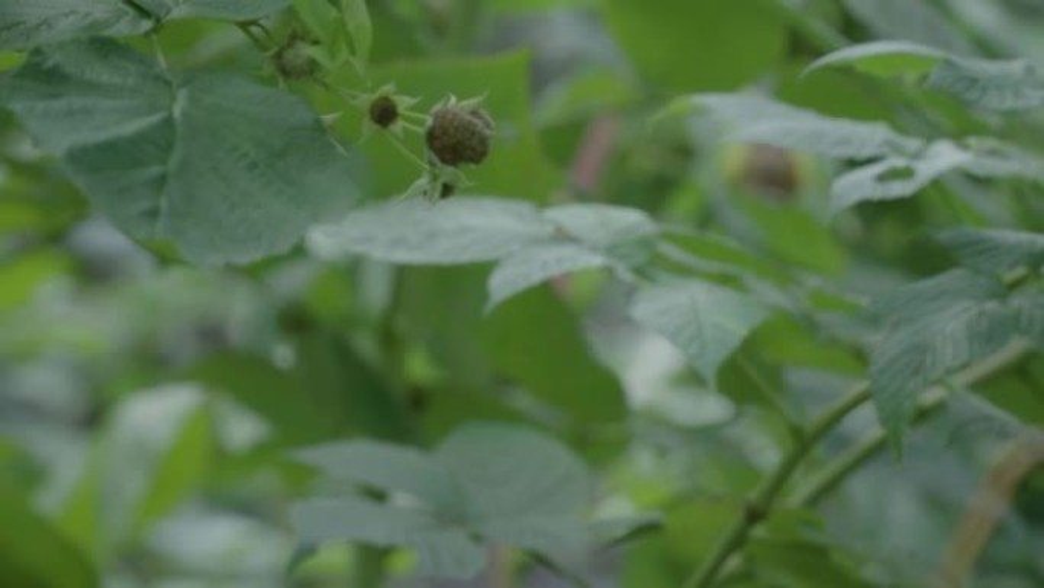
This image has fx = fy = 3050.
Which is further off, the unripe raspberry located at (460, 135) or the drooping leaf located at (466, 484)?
the drooping leaf

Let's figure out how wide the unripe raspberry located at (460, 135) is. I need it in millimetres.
13 mm

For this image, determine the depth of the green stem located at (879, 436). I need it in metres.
0.795 m

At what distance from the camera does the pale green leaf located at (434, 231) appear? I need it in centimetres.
74.5 cm

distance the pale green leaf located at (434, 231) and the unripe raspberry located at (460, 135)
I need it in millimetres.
146 mm

